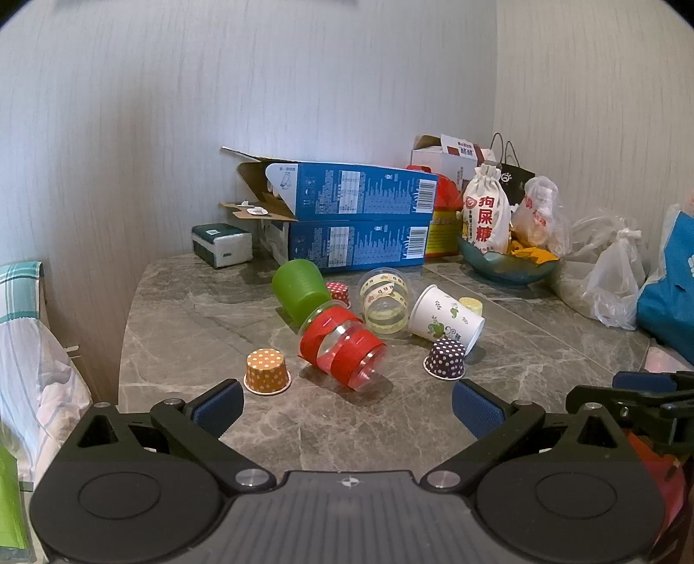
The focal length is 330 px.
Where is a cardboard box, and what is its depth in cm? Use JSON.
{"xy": [454, 157], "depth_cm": 80.0}
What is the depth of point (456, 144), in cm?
80.8
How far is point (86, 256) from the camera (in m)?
0.555
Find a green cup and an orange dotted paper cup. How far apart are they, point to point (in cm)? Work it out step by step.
Green cup: at (299, 288), depth ≈ 40.5 cm
Orange dotted paper cup: at (266, 376), depth ≈ 29.7 cm
Offset in the image plane ≈ 9.1 cm
Depth offset = 40.5 − 29.7 = 10.8 cm
Distance = √(offset in the image plane² + depth offset²) = √(9.1² + 10.8²) = 14.1 cm
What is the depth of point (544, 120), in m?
0.799
